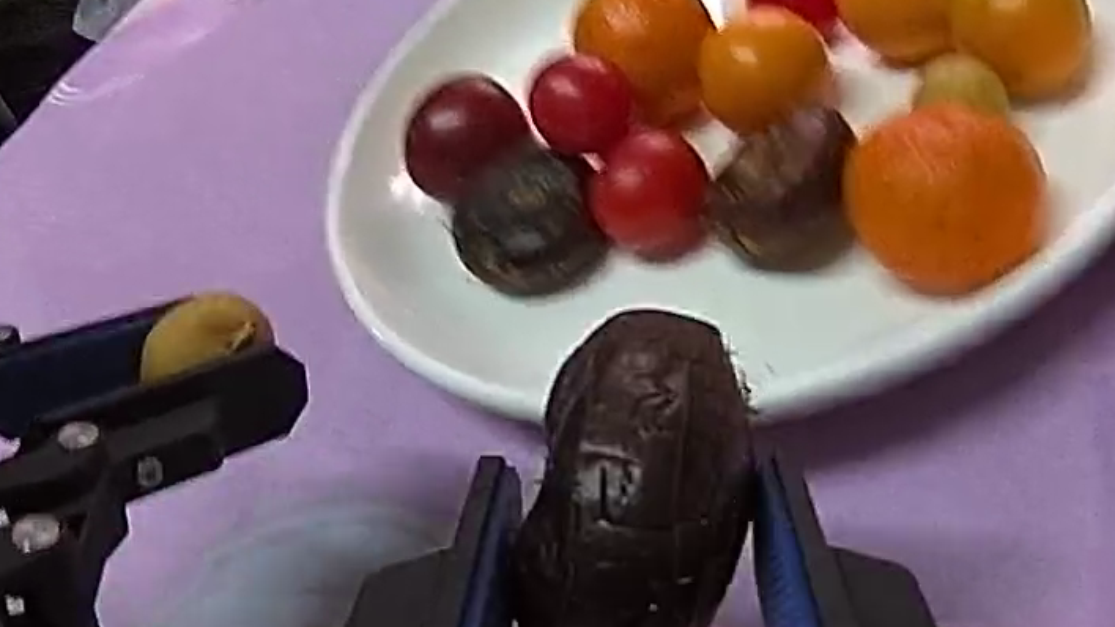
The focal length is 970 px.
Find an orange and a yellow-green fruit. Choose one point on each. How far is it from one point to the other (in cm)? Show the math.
Orange: at (940, 188), depth ≈ 19.2 cm
Yellow-green fruit: at (197, 330), depth ≈ 16.5 cm
Gap across the image ≈ 14.6 cm
Depth gap = 19.2 - 16.5 = 2.7 cm
Straight-line distance = √(gap across the image² + depth gap²) = √(14.6² + 2.7²) = 14.8 cm
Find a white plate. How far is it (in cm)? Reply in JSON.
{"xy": [407, 287], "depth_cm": 26.1}
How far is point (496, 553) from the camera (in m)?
0.102
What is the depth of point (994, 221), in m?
0.190
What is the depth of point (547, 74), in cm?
25.6
